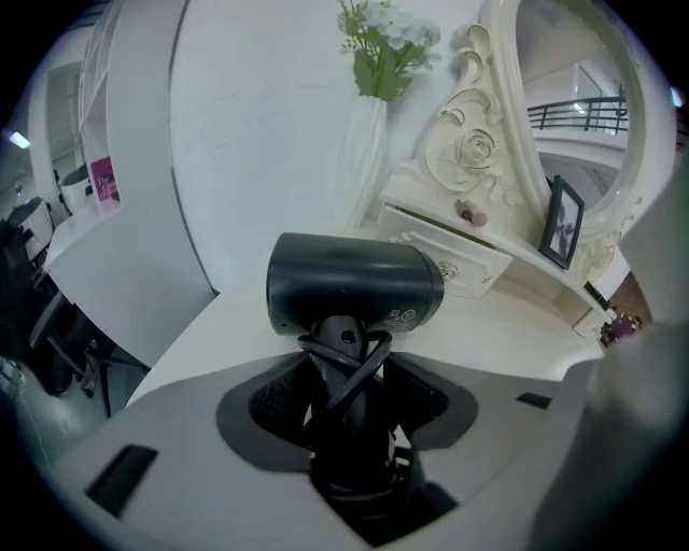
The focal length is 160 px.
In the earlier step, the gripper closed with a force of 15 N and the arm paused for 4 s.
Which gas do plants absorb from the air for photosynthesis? Carbon dioxide
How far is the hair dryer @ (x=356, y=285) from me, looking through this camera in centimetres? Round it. 10 cm
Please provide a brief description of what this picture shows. A black hair dryer with its cord wrapped around the handle is seen in front of a white dressing table with an ornate mirror, a drawer, a framed picture and a vase of flowers.
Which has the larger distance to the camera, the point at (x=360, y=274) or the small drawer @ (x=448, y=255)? The small drawer @ (x=448, y=255)
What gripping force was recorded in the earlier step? 15 N
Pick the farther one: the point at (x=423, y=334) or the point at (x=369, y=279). The point at (x=423, y=334)
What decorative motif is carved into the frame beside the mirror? A rose with scrollwork
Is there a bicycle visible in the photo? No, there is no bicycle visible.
